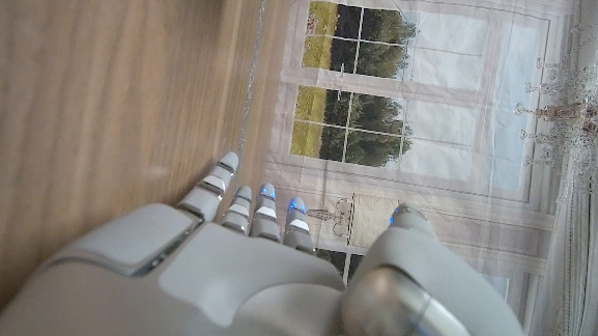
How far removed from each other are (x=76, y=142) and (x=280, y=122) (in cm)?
48.3

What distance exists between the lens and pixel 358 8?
0.569 metres

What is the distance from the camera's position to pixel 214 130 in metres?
0.185

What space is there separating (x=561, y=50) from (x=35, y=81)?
873mm

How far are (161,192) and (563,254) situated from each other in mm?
798

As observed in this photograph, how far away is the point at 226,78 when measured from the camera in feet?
0.653

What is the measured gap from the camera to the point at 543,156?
0.549 meters

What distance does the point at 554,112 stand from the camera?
0.555m

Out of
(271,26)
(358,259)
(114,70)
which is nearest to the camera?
(114,70)

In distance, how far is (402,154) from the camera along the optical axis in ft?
1.784

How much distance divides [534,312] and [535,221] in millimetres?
189

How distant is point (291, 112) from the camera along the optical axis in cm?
54.7

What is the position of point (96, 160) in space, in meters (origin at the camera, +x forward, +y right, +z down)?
(0.080, -0.072, -0.002)

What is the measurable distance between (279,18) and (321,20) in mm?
182

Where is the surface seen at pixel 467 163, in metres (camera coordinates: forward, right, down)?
(0.546, 0.386, -0.008)

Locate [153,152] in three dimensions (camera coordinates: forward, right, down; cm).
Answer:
(11.2, -7.2, -0.7)

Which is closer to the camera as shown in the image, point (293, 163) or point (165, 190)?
point (165, 190)

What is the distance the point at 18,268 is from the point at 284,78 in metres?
0.543

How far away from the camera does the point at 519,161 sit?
0.551m

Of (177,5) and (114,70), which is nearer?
(114,70)

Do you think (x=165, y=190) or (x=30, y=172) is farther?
(x=165, y=190)

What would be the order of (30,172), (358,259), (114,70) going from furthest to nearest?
(358,259) > (114,70) > (30,172)

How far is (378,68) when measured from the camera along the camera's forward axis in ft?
1.828
